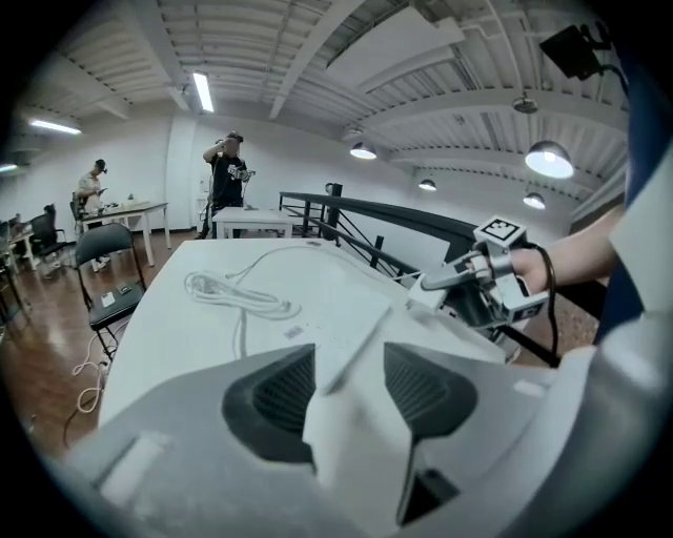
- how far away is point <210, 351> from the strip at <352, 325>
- about 212 mm
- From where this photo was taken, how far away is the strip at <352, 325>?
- about 258 mm
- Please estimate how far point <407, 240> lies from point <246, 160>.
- about 4613 mm
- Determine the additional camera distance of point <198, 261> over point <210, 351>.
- about 191 mm
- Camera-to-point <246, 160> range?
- about 2698 mm
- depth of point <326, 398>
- about 138 mm
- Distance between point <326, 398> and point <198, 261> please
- about 451 mm
